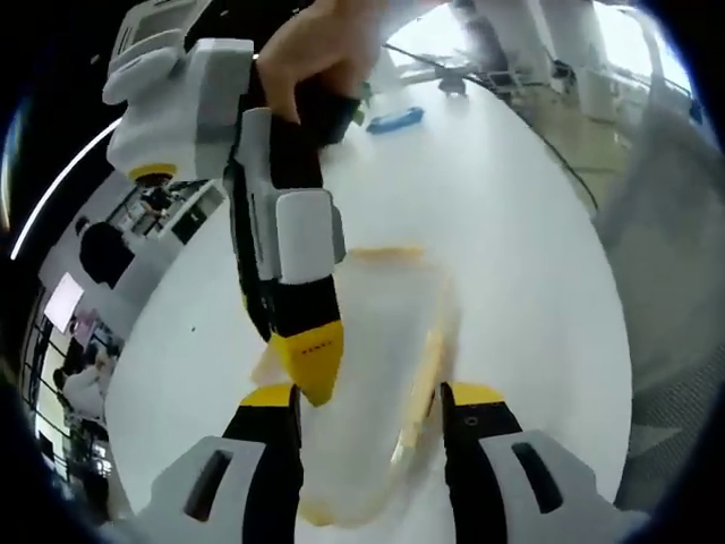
Say the depth of the spot at column 368, row 144. (in cm) Roughly is fine. Spell it out. Answer: Fifty-eight centimetres.
Please identify which of the spot at column 508, row 206 and the spot at column 501, row 137 is nearest the camera. Answer: The spot at column 508, row 206.
which of the spot at column 230, row 189 and the spot at column 459, row 258 does the camera see from farther away Answer: The spot at column 459, row 258.
Q: distance between the spot at column 459, row 298 and the spot at column 368, row 144 in cm? Roughly is fine. Spell it out. Answer: Fifty-three centimetres.
The spot at column 459, row 298: less than 10 centimetres from camera? (yes/no) Answer: No.
